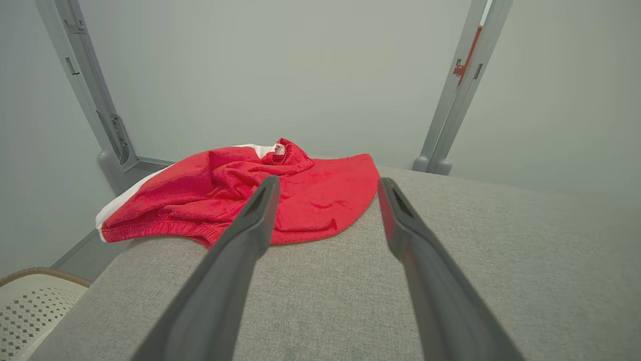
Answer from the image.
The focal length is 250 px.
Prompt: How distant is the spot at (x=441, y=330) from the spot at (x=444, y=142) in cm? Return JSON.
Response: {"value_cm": 69.6}

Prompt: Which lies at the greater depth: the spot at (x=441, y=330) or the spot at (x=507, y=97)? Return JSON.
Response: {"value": "spot at (x=507, y=97)"}

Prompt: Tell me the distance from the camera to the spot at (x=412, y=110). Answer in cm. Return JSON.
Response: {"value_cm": 63.7}

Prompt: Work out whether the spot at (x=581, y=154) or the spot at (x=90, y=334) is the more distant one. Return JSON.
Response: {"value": "spot at (x=581, y=154)"}

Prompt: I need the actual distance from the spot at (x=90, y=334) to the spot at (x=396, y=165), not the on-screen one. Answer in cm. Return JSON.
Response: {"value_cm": 70.4}

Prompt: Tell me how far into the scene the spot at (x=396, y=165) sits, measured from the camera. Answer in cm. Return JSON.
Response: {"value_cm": 73.2}

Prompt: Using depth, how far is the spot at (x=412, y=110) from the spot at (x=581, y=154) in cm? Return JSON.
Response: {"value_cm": 45.5}

